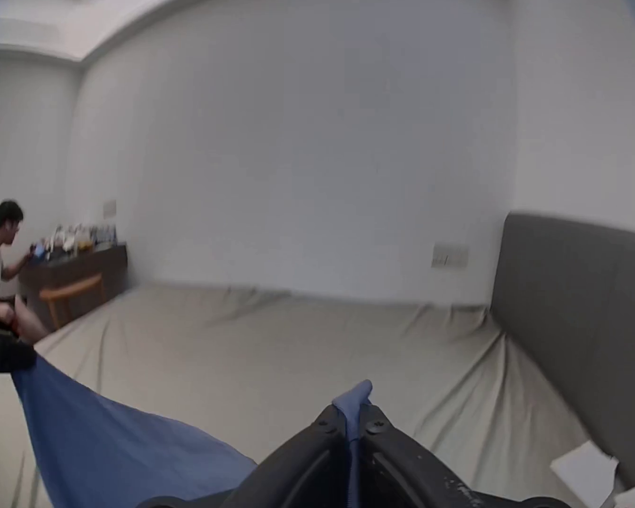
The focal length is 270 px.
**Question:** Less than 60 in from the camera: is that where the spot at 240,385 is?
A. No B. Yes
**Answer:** B

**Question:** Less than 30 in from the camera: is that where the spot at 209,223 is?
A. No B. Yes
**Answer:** A

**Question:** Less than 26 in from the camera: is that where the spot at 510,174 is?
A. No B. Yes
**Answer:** A

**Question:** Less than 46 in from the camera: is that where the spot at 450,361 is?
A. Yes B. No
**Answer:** A

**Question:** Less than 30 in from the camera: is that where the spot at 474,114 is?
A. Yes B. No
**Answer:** B

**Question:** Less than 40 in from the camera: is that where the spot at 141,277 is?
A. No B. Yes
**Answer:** A

